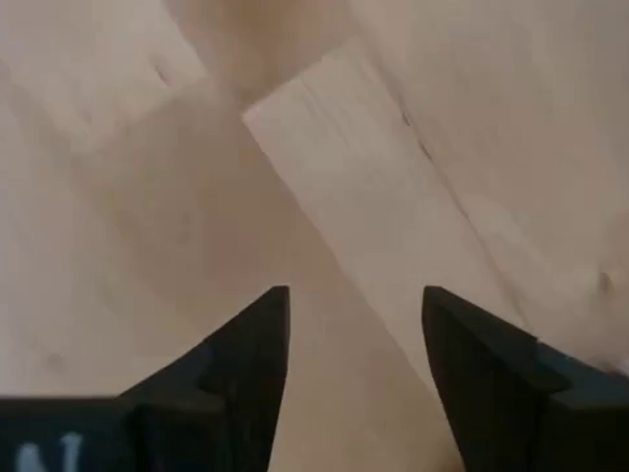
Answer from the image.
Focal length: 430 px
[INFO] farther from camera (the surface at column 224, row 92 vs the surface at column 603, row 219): The surface at column 603, row 219
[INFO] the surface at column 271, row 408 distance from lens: 3.5 inches
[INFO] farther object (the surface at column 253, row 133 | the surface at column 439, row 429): The surface at column 439, row 429
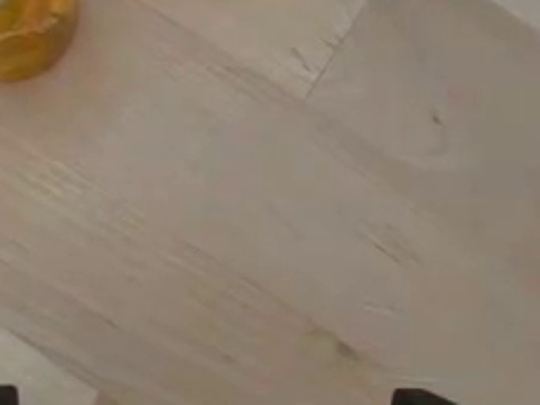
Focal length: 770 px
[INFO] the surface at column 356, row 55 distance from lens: 8.4 inches
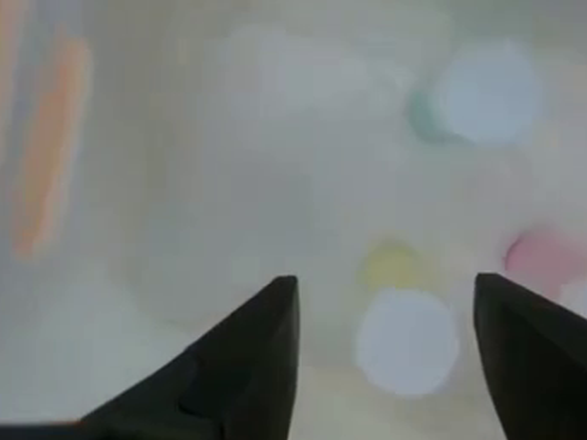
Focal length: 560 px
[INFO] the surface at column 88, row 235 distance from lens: 8.2 inches
